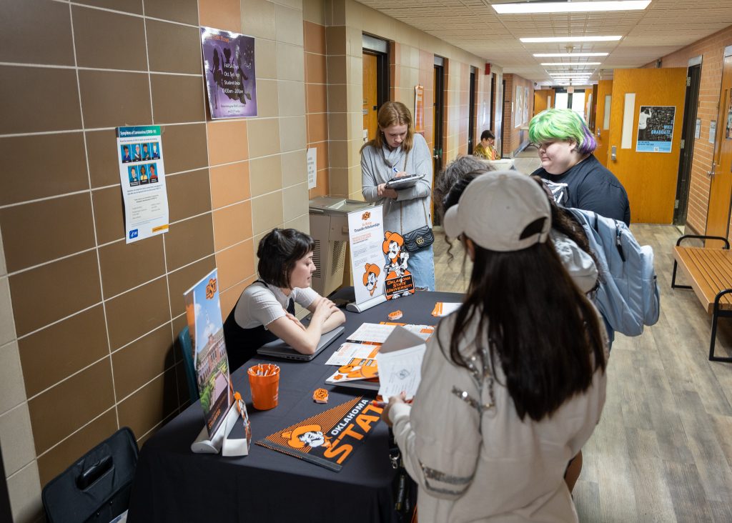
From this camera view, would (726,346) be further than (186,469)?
Yes

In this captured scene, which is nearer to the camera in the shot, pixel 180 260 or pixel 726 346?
pixel 180 260

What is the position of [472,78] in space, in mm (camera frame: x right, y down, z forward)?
(1936, -3331, 11102)

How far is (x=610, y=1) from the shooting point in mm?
4754

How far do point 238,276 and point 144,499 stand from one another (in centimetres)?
169

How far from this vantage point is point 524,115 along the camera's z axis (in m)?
23.1

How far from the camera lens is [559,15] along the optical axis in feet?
18.3

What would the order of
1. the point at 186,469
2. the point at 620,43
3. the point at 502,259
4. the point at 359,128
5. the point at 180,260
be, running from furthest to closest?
the point at 620,43 > the point at 359,128 > the point at 180,260 > the point at 186,469 > the point at 502,259

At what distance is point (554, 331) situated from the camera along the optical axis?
1.13 meters

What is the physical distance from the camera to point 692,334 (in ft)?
15.2

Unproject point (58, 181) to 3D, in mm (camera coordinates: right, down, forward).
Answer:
(-1024, -265, 2025)

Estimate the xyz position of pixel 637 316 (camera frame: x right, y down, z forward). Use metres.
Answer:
(1.01, 0.21, 2.26)

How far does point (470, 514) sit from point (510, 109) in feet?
59.0

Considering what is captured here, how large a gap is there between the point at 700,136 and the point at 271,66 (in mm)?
6103

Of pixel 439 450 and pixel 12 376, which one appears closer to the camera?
pixel 439 450

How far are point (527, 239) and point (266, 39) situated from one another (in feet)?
9.20

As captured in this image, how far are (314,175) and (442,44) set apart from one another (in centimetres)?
426

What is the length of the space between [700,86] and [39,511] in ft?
27.0

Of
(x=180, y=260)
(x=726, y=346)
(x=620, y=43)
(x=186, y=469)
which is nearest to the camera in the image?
(x=186, y=469)

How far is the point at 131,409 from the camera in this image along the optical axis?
2.51 metres

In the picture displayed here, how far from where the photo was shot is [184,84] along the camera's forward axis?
2.73m

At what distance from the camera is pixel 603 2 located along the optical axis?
4.79m

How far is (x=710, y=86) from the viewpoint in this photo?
702 centimetres
